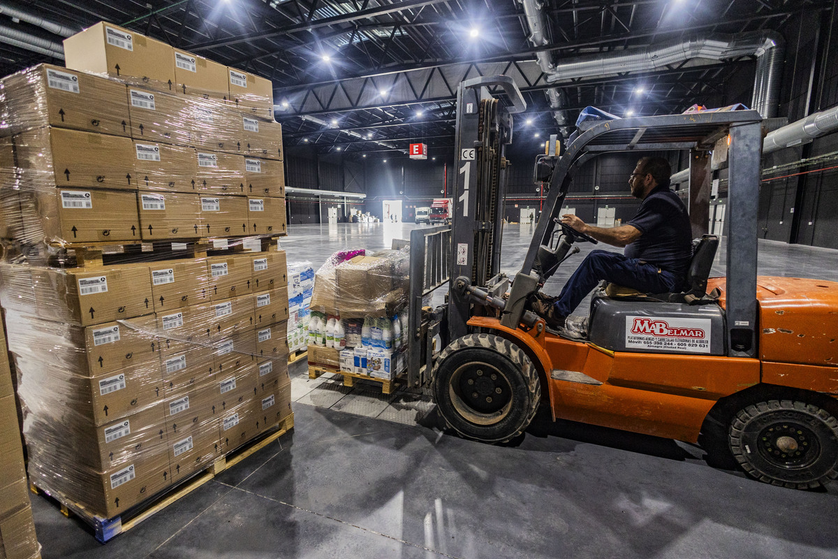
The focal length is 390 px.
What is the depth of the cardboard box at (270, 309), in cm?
319.5
